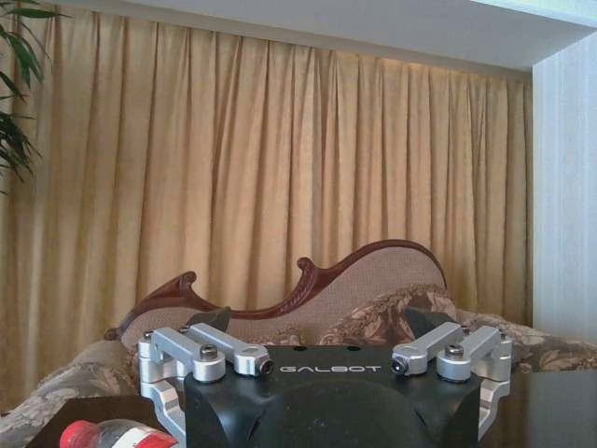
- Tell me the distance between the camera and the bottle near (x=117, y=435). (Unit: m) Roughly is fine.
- 0.3 meters
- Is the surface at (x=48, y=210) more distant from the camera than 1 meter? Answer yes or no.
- Yes
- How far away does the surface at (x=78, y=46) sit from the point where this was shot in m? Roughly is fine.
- 2.1 meters
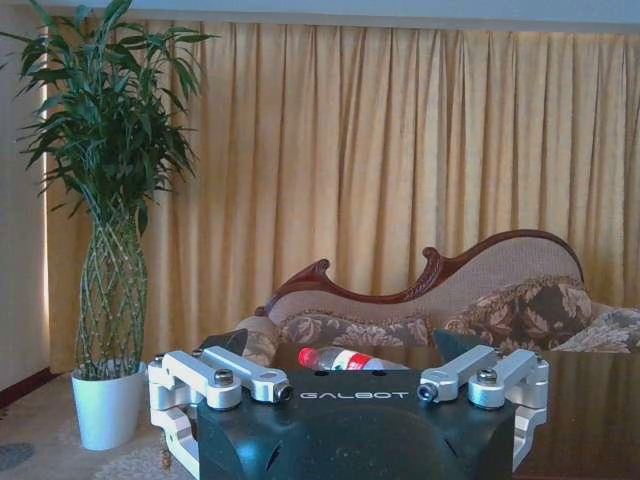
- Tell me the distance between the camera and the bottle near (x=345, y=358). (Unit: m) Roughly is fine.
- 0.6 meters
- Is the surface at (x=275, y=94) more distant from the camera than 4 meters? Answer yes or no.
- No
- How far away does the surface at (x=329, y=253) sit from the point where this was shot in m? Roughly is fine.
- 2.5 meters
